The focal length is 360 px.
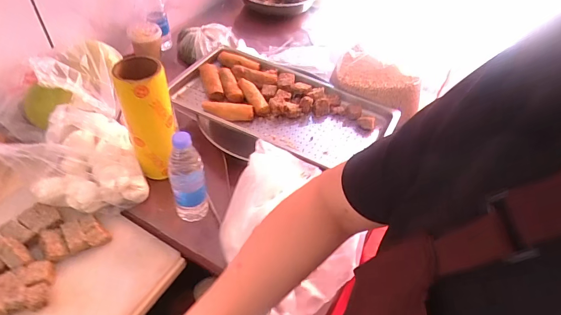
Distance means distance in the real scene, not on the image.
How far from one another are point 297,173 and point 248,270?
0.33m

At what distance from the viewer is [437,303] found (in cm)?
22.2

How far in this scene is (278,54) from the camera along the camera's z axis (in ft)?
3.80

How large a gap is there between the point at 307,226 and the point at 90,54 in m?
0.82

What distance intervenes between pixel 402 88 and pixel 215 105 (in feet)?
1.50

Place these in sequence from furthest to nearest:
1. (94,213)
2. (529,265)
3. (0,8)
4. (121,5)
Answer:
(121,5)
(0,8)
(94,213)
(529,265)

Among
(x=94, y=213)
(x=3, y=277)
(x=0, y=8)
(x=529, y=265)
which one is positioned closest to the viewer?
(x=529, y=265)

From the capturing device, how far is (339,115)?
904mm

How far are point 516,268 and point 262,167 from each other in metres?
0.42

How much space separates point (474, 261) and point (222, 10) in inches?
60.78

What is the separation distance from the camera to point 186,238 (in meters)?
0.73

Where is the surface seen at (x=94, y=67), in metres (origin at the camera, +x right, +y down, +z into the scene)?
(-0.469, -0.227, 0.908)

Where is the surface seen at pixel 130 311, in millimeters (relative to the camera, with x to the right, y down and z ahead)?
(-273, 279, 654)

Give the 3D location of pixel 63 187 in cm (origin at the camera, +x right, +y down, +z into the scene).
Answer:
(-44.0, 6.0, 73.2)

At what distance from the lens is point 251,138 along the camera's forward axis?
32.14 inches

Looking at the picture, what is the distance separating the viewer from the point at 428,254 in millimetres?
243

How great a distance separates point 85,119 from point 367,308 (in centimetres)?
67.6

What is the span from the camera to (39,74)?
0.81 metres

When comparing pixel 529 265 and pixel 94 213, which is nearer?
pixel 529 265

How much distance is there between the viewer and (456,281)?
0.22 metres

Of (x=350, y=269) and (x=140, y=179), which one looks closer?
(x=350, y=269)

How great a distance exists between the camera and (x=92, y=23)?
3.454 ft
